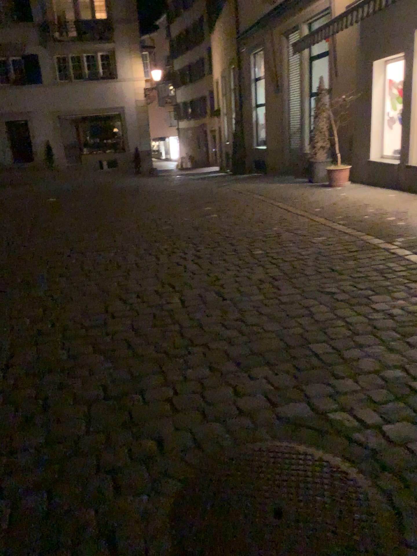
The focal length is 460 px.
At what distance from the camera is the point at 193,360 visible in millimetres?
2613

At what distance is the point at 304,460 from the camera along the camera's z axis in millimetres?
1800

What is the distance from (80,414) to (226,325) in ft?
3.89

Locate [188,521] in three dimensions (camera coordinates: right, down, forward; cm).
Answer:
(-6, 85, 156)

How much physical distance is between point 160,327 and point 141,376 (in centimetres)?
62

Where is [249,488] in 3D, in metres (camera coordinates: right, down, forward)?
(0.15, 0.79, 1.68)

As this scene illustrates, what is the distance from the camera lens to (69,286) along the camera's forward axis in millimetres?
3998

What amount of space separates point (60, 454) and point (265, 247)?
3443 millimetres

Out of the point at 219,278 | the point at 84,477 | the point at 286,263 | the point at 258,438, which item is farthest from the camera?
the point at 286,263

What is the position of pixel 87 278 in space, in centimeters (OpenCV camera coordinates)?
(-111, 6, 422)

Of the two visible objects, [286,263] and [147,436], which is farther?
[286,263]

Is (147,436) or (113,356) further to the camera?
(113,356)

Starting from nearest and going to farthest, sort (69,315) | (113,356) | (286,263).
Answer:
1. (113,356)
2. (69,315)
3. (286,263)

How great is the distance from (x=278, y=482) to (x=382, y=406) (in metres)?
0.71

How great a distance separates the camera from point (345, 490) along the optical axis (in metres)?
1.63

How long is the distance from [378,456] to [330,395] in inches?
17.3

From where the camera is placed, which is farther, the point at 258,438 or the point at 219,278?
the point at 219,278

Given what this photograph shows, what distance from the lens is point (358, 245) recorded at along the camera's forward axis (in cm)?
481

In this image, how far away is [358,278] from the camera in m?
3.79

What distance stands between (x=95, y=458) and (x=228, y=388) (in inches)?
28.6

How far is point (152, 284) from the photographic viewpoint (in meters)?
3.97

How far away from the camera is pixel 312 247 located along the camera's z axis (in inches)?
190

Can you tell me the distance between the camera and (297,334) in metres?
2.87
